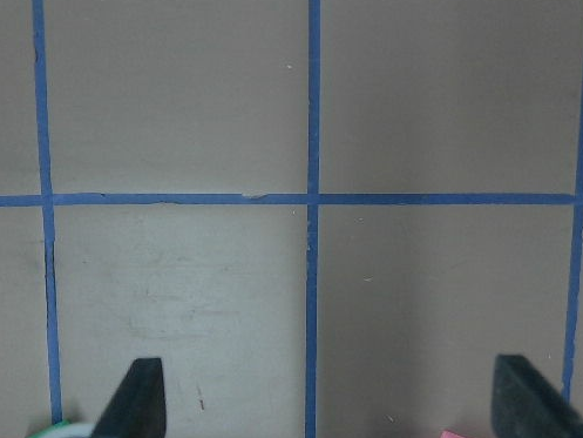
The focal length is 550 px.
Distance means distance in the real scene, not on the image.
(1) Straight-line distance, the spot at pixel [314, 304] to the spot at pixel [173, 28]? Answer in a sentence.
Solution: distance from the spot at pixel [314, 304] to the spot at pixel [173, 28] is roughly 273 mm
(2) Straight-line distance, the spot at pixel [317, 314] to the spot at pixel [449, 242]? Answer in a sentence.
Solution: distance from the spot at pixel [317, 314] to the spot at pixel [449, 242] is roughly 136 mm
(3) Straight-line distance, the spot at pixel [418, 99] to the spot at pixel [411, 405]? Answer in a sentence.
Solution: distance from the spot at pixel [418, 99] to the spot at pixel [411, 405] is roughly 280 mm
(4) How far from the camera would you say the spot at pixel [143, 234] is? Answer in a sentence.
Solution: Judging by eye, the spot at pixel [143, 234] is 493 mm from the camera.
(5) Checking: how far is the spot at pixel [317, 314] from my camera right now? Answer in a sentence.
Solution: The camera sees the spot at pixel [317, 314] at a depth of 501 mm.
(6) Estimate the distance between the camera and the spot at pixel [411, 405]. Answer in a sentence.
Solution: The spot at pixel [411, 405] appears at a camera distance of 510 mm.
(7) How far from the camera would you say the spot at pixel [173, 28] is? Answer in a sentence.
Solution: The distance from the camera to the spot at pixel [173, 28] is 477 mm.
